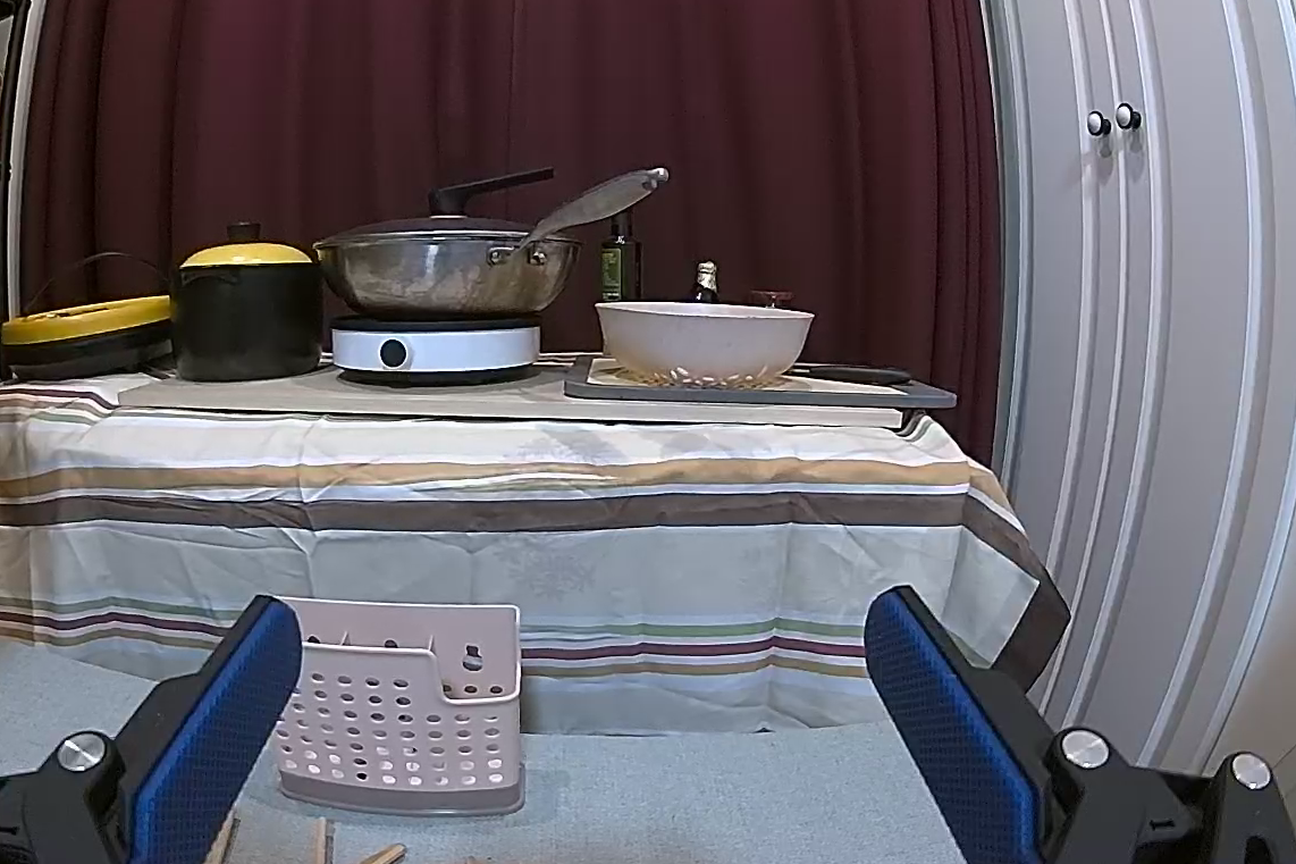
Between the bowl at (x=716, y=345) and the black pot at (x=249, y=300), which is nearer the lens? bowl
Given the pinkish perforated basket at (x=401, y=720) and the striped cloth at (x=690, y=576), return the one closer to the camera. pinkish perforated basket
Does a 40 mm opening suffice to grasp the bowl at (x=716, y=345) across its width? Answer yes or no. No.
